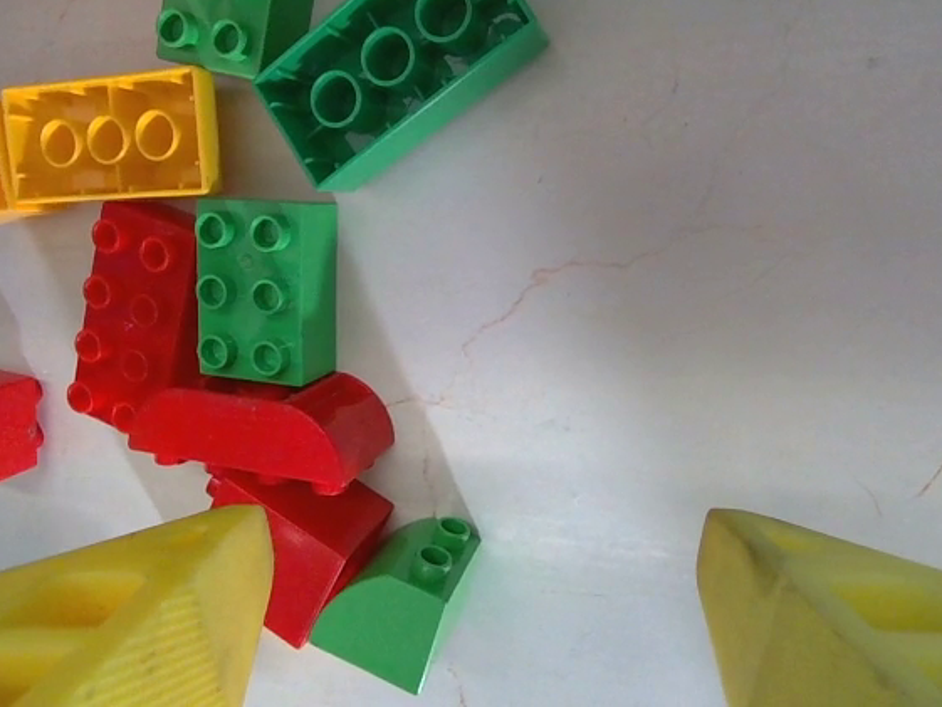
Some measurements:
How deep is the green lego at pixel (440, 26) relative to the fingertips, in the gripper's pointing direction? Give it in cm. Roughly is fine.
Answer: 9cm
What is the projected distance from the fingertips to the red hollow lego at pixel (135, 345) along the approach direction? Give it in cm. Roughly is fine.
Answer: 9cm
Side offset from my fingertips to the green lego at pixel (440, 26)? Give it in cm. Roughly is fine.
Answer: left: 1cm
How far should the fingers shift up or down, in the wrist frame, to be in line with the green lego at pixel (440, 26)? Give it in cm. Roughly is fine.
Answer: up: 6cm
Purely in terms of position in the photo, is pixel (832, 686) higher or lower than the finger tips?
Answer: lower
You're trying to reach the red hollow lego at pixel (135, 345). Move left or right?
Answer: left
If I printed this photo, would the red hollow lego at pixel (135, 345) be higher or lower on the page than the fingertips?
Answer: higher
